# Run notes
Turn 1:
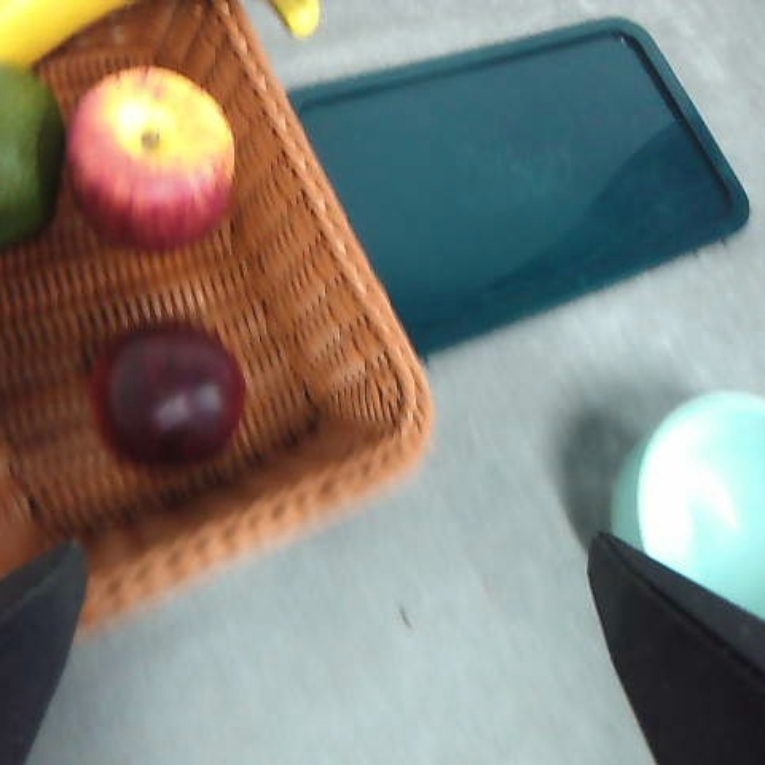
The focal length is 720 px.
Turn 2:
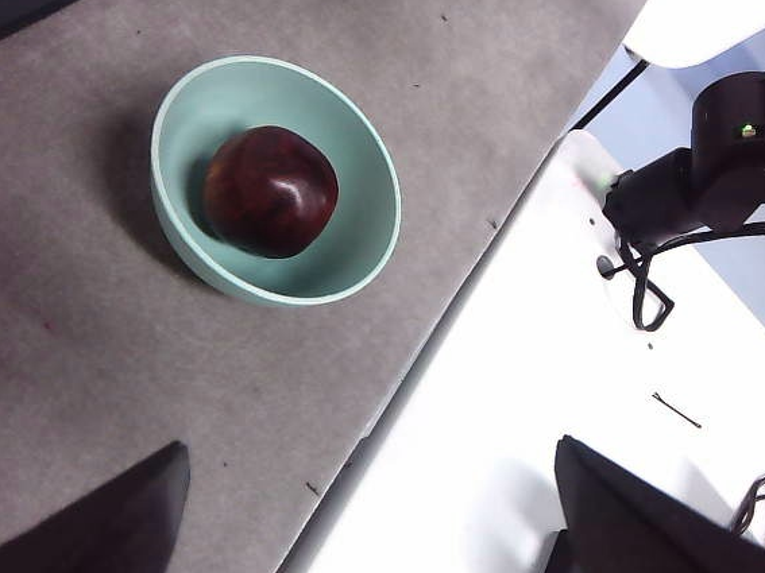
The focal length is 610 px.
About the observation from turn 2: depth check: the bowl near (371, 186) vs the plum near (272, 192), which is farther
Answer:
the bowl
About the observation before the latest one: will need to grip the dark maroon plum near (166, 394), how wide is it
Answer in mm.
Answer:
~55 millimetres
